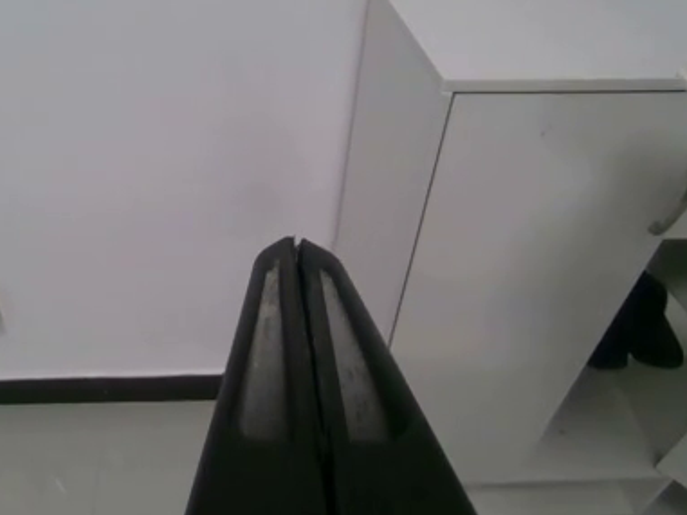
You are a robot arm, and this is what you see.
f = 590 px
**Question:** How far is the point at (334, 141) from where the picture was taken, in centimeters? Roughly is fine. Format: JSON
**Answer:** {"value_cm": 91}

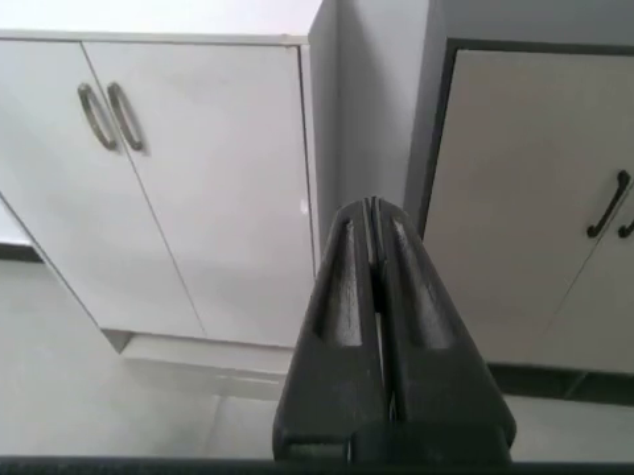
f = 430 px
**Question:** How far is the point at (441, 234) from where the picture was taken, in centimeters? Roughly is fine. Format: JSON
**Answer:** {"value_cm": 72}

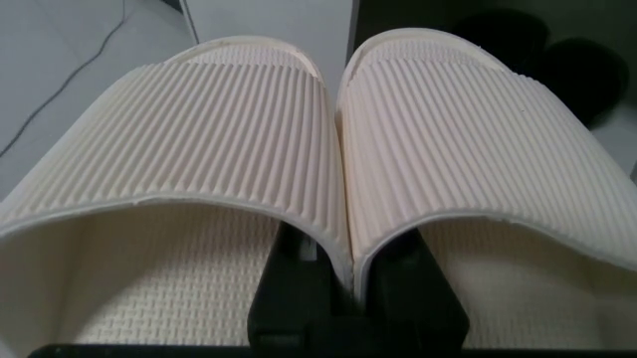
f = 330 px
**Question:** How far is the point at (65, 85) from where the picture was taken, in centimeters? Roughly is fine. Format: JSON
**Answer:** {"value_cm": 107}

